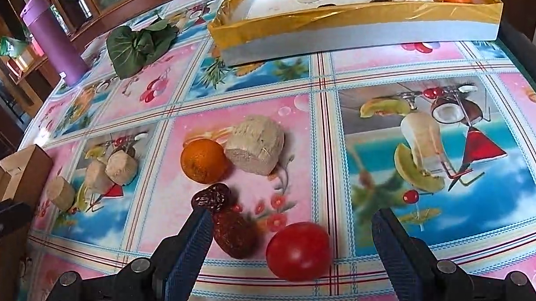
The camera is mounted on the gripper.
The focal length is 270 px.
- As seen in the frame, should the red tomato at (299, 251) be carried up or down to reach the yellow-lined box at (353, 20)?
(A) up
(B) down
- (A)
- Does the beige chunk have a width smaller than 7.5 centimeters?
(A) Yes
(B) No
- (A)
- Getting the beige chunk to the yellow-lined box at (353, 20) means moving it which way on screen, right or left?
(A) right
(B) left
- (A)
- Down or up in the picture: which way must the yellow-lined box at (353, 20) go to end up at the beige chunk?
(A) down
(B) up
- (A)
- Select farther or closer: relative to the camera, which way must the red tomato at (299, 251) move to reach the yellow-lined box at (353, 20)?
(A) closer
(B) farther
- (B)
